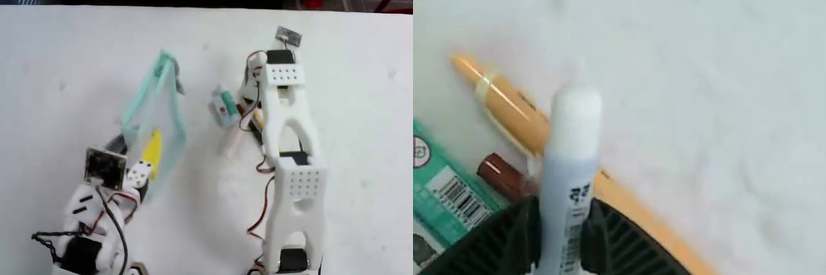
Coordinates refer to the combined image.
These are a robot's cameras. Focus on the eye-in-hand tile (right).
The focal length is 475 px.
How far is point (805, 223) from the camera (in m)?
0.169
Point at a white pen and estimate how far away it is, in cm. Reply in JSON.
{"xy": [571, 160], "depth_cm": 13.0}
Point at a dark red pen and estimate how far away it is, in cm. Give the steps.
Location: (501, 175)
Opposite edges: (498, 192), (515, 168)
Size in the image = √((515 − 498)² + (192 − 168)²) = 29 px
Real size ≈ 1.0 cm
Depth = focal length × real size ÷ size in the image = 475 × 1.0 ÷ 29 = 16.4 cm
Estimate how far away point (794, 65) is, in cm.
15.5
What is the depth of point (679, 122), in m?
0.163
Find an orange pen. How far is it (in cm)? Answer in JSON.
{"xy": [665, 227], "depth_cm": 17.3}
